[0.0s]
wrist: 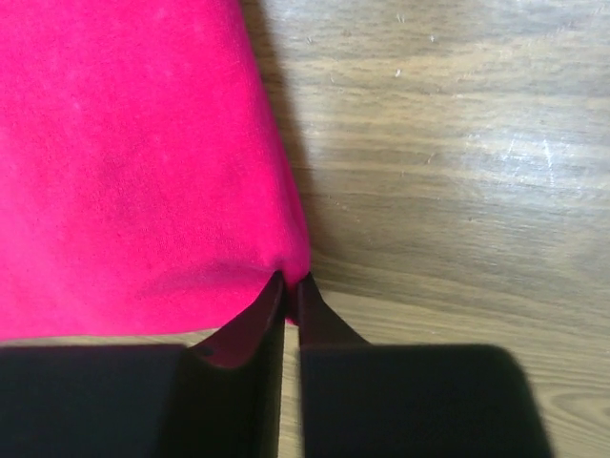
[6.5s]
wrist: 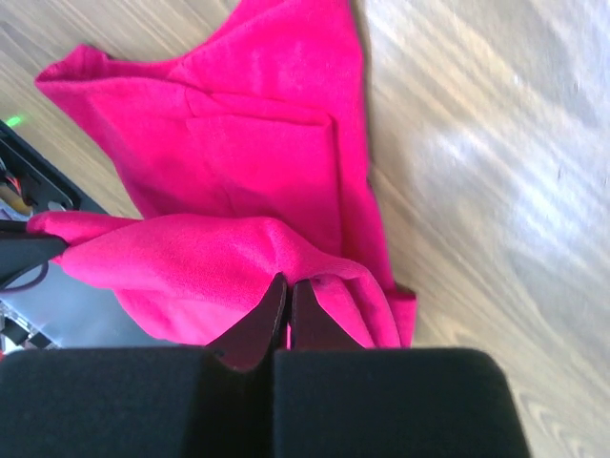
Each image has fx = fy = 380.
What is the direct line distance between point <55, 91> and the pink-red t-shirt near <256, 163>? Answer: 14.6 cm
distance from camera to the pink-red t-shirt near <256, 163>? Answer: 21.9 cm
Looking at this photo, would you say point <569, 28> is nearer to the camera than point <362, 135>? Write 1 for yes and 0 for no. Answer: 1
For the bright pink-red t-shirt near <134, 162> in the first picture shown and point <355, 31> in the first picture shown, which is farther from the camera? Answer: the bright pink-red t-shirt near <134, 162> in the first picture shown
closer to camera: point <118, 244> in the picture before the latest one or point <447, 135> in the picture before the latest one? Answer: point <447, 135> in the picture before the latest one
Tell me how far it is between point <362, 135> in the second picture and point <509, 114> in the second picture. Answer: 6.6 cm
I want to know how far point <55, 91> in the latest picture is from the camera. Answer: 24.2 cm
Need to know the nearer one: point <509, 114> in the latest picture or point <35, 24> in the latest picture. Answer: point <509, 114> in the latest picture
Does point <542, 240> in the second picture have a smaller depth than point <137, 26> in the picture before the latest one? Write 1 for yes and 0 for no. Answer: 0
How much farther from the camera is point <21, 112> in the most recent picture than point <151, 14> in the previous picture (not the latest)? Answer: 19.9 cm
